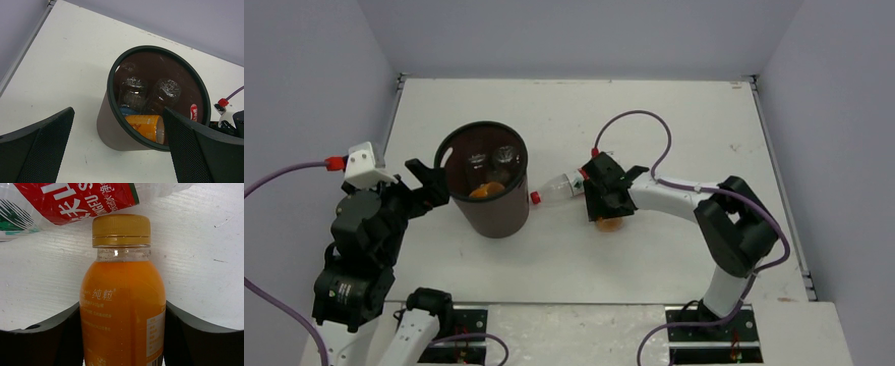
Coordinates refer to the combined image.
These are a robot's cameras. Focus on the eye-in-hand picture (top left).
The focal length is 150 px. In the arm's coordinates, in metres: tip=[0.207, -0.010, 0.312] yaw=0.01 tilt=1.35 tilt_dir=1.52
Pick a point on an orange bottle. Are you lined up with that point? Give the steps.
Orange bottle: pixel (146, 126)
Where the gripper would land if it went straight down: (87, 152)
Offset right in the picture ≈ 0.087 m
Offset up in the picture ≈ 0.028 m
Picture right, in the arm's axes = (cos(yaw), sin(yaw)) = (cos(0.01), sin(0.01)) = (1.000, 0.010)
Picture up, in the arm's axes = (-sin(yaw), cos(yaw)) = (-0.010, 1.000)
Move = offset right × picture right + offset up × picture up = 0.087 × (1.000, 0.010) + 0.028 × (-0.010, 1.000) = (0.087, 0.029) m
Target = tip + move = (0.207, -0.010) + (0.087, 0.029) = (0.294, 0.019) m
Distance to move = √(0.087² + 0.029²) = 0.092 m
Lined up (within 0.02 m)? 0.092 ≥ 0.02, so no
